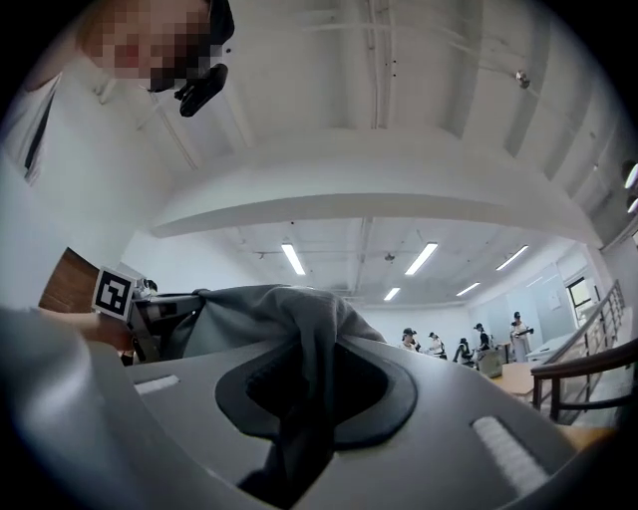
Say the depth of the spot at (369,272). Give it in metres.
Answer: 4.768 m.
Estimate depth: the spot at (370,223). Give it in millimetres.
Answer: 2941 mm.
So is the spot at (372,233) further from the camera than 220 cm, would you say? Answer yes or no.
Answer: Yes.
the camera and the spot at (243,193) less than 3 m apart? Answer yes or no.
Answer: Yes.
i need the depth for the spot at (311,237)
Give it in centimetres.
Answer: 350.8 cm.
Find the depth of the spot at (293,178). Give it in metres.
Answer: 1.152 m.
